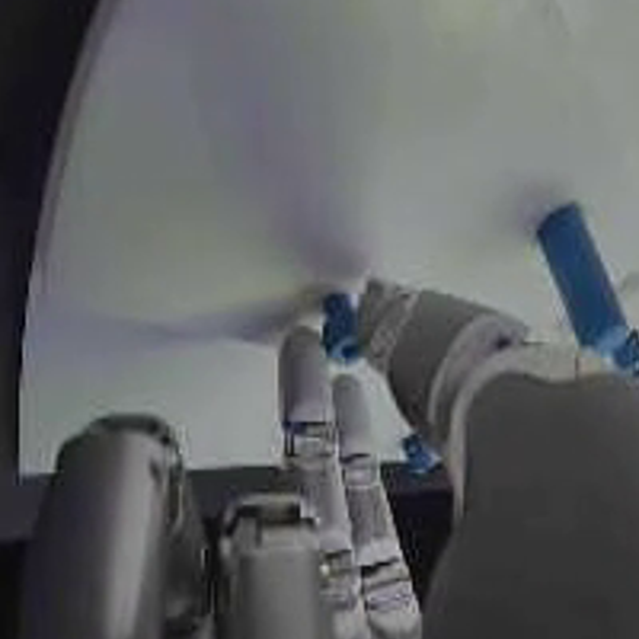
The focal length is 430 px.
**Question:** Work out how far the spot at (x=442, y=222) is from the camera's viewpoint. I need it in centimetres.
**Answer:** Somewhere near 13.0cm.

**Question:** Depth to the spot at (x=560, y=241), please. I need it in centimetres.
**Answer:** 11.8cm, roughly.

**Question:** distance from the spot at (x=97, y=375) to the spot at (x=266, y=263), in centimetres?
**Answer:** Just about 6.6cm.

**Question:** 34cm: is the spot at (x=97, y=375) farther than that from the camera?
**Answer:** nope

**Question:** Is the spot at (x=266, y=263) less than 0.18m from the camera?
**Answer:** yep

